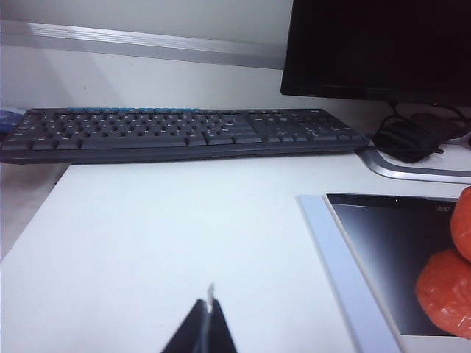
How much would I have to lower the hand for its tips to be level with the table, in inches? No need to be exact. 4 inches.
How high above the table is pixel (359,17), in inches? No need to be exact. 7 inches.
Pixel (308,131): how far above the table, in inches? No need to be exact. 1 inch.
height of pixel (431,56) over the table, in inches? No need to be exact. 5 inches.
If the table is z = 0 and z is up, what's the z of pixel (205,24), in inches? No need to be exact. 5 inches.
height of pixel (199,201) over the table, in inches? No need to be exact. 0 inches.
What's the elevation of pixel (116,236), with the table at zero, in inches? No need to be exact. 0 inches.
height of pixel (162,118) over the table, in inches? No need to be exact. 1 inch.
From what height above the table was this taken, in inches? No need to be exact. 7 inches.
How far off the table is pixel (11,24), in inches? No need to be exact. 4 inches.
